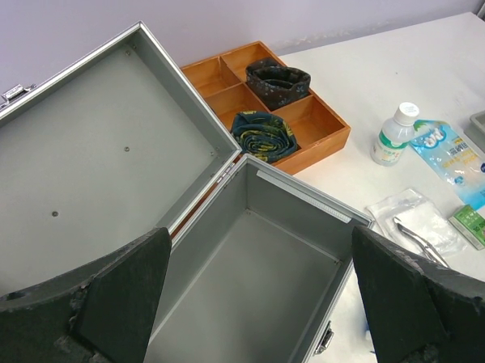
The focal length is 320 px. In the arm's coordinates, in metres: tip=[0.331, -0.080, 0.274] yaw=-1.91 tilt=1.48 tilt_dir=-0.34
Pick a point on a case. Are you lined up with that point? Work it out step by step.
Case: at (116, 152)
Where the gripper would land if lowered straight down: (259, 334)
Offset right in the picture ≈ -0.135 m
Offset up in the picture ≈ 0.134 m
Picture right, in the arm's axes = (cos(yaw), sin(yaw)) = (cos(-1.91), sin(-1.91)) = (-0.333, -0.943)
Picture up, in the arm's axes = (-sin(yaw), cos(yaw)) = (0.943, -0.333)
Move = offset right × picture right + offset up × picture up = -0.135 × (-0.333, -0.943) + 0.134 × (0.943, -0.333) = (0.171, 0.083) m
Goal = tip + move = (0.331, -0.080) + (0.171, 0.083) = (0.502, 0.003) m
Distance to move = √(0.171² + 0.083²) = 0.190 m
Lined up (within 0.02 m)? 0.190 ≥ 0.02, so no
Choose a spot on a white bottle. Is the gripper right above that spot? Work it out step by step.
White bottle: at (397, 132)
Where the gripper would land if lowered straight down: (259, 334)
Offset right in the picture ≈ 0.197 m
Offset up in the picture ≈ 0.253 m
Picture right, in the arm's axes = (cos(yaw), sin(yaw)) = (cos(-1.91), sin(-1.91)) = (-0.333, -0.943)
Picture up, in the arm's axes = (-sin(yaw), cos(yaw)) = (0.943, -0.333)
Move = offset right × picture right + offset up × picture up = 0.197 × (-0.333, -0.943) + 0.253 × (0.943, -0.333) = (0.173, -0.270) m
Goal = tip + move = (0.331, -0.080) + (0.173, -0.270) = (0.504, -0.350) m
Distance to move = √(0.173² + (-0.270)²) = 0.321 m
Lined up (within 0.02 m)? 0.321 ≥ 0.02, so no
